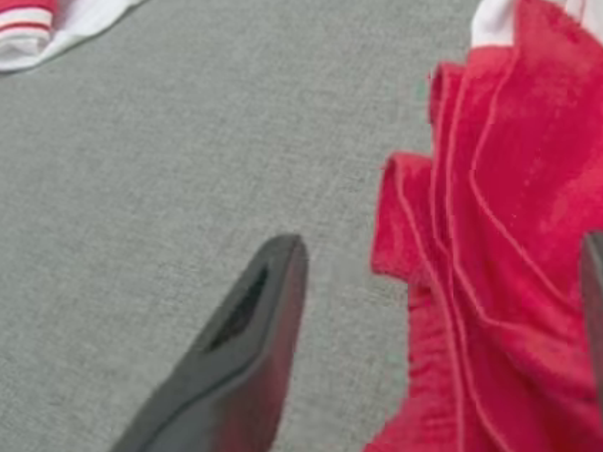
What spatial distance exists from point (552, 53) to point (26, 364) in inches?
8.20

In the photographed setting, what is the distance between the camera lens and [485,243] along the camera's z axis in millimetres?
115

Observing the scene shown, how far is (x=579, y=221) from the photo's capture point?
121 mm

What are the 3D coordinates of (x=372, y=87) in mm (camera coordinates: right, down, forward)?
(24, -48, 242)

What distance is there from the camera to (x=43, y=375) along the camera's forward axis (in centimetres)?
25.0

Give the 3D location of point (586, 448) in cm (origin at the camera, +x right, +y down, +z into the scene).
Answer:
(4.5, 3.6, 10.8)

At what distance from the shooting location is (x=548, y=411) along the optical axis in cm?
10.8

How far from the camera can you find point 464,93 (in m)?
0.116

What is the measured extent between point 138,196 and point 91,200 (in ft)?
0.081

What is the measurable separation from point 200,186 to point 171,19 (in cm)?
12.4

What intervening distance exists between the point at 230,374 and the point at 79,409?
166mm

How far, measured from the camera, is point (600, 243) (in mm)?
96

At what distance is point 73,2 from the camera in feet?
1.339

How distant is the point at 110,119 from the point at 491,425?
0.248 m

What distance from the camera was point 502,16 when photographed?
0.122 m

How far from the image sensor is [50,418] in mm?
238

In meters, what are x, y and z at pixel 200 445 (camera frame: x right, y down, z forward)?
(-0.010, 0.022, 0.075)

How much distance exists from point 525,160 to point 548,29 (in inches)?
0.96
